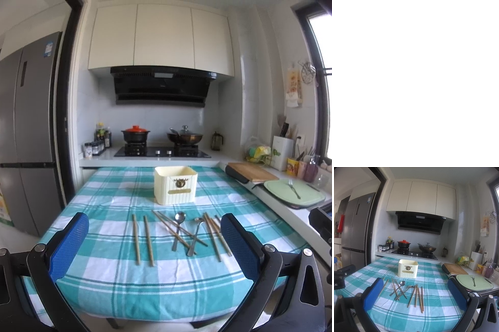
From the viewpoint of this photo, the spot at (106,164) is 1032 mm away.
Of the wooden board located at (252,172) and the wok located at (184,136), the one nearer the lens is the wooden board.
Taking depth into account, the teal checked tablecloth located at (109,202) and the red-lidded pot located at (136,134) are 740 mm apart.
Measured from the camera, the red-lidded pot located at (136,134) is 1227 mm away.
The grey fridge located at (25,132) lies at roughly 822 mm from the camera.
